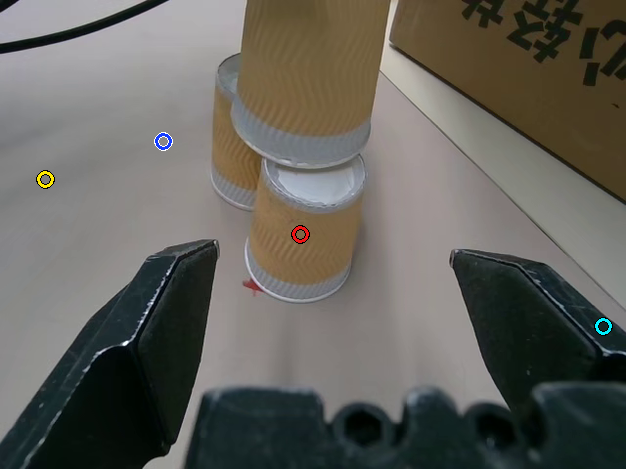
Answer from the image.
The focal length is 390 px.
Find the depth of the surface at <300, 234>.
7.5 inches

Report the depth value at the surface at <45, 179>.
10.3 inches

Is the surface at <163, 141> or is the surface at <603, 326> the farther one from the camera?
the surface at <163, 141>

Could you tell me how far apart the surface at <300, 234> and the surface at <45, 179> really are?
7.6 inches

